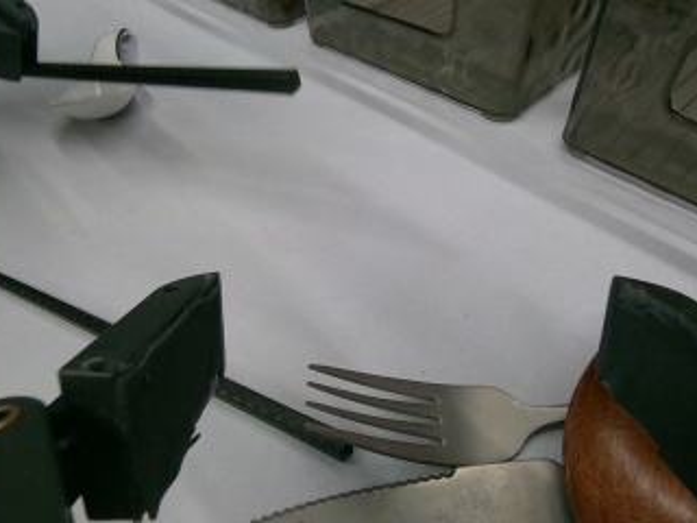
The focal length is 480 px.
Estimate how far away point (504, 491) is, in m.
0.120
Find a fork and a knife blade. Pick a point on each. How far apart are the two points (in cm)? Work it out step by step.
Fork: at (478, 426), depth ≈ 13.1 cm
Knife blade: at (512, 491), depth ≈ 11.9 cm
Gap across the image ≈ 1.4 cm
Depth gap = 13.1 − 11.9 = 1.2 cm
Total distance = √(gap across the image² + depth gap²) = √(1.4² + 1.2²) = 1.8 cm
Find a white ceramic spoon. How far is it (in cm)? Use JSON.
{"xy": [92, 101], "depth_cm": 23.8}
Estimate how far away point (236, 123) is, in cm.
24.5
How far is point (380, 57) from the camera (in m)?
0.257
